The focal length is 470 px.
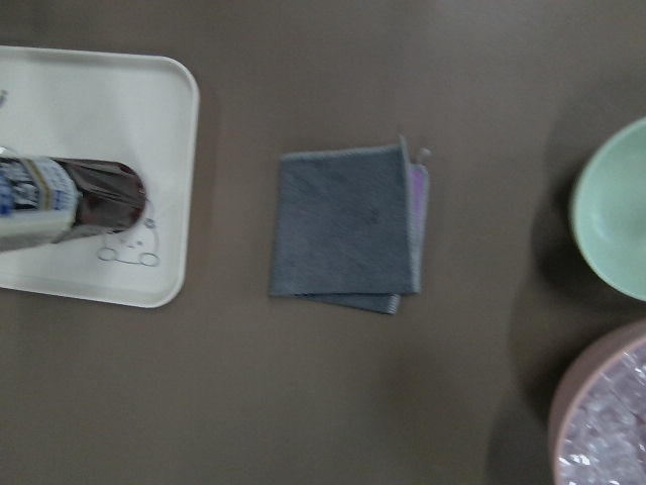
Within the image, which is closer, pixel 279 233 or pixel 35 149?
pixel 279 233

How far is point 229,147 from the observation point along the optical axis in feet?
1.34

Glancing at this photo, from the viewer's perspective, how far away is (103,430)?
0.46m

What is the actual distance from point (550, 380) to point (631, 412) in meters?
0.06

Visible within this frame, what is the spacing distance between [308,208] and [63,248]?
9.40 inches

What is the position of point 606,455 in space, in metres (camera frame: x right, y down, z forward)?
(0.231, 0.175, 0.380)

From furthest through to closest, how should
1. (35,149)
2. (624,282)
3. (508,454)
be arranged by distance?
(35,149)
(508,454)
(624,282)

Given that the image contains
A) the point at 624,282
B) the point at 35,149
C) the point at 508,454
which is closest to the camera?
the point at 624,282

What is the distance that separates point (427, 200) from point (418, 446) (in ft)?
0.71

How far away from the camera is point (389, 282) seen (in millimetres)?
395

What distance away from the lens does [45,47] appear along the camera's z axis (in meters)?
0.42

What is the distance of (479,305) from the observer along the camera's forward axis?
15.57 inches

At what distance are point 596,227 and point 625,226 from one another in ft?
0.07

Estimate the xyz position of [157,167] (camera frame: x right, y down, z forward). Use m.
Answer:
(-0.149, -0.066, 0.420)

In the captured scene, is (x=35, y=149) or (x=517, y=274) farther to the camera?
(x=35, y=149)

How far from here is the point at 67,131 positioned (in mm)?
427

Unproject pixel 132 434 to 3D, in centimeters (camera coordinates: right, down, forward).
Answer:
(-18.6, 18.8, 45.2)

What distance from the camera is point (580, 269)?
38.2cm

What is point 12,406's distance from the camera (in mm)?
467

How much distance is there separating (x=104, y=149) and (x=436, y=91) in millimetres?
297

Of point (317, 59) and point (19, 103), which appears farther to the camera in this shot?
point (19, 103)

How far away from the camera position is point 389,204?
0.39m

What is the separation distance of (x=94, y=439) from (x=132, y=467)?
47 millimetres
